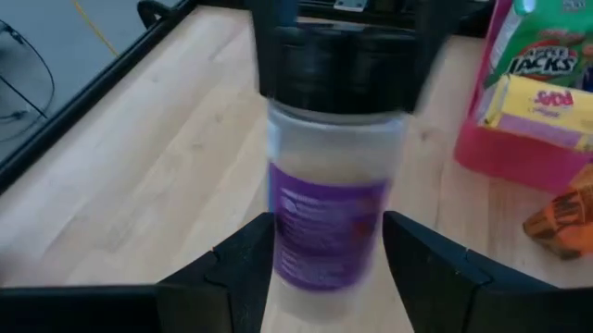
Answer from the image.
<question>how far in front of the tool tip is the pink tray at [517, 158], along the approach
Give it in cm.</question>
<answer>17.1</answer>
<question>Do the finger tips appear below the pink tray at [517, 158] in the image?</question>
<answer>yes</answer>
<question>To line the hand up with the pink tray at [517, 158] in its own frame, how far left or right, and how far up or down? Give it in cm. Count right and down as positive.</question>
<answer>(19.5, 3.1)</answer>
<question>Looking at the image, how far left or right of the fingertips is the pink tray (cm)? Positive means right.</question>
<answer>19.5</answer>
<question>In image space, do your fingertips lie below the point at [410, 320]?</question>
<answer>no</answer>
